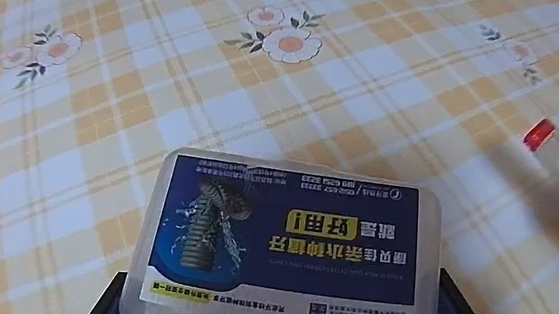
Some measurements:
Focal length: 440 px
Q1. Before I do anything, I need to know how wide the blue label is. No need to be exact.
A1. approx. 30mm

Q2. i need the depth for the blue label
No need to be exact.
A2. approx. 106mm

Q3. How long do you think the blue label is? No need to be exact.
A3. approx. 64mm

